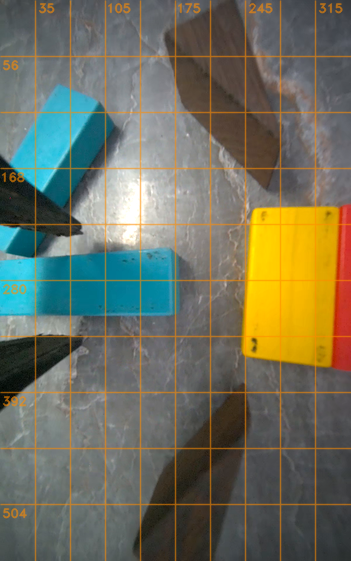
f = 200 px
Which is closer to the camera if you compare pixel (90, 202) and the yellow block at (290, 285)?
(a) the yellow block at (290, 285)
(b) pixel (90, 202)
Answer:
(a)
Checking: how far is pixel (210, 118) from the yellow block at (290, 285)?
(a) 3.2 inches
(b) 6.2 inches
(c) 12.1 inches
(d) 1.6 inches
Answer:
(a)
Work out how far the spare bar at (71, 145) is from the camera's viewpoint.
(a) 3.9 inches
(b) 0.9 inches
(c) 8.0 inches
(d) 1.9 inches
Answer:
(a)
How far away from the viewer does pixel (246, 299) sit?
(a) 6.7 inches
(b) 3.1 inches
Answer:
(b)
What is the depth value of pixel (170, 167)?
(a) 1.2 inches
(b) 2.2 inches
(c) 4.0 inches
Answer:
(c)
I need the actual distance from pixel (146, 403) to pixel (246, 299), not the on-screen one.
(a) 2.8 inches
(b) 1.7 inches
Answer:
(a)
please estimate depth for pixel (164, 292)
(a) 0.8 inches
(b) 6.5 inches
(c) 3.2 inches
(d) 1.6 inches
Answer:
(c)
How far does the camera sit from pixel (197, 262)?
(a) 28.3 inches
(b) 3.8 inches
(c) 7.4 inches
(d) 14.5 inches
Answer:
(b)
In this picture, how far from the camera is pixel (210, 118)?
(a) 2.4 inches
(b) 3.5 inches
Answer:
(b)
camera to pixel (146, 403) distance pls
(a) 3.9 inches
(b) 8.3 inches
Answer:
(a)
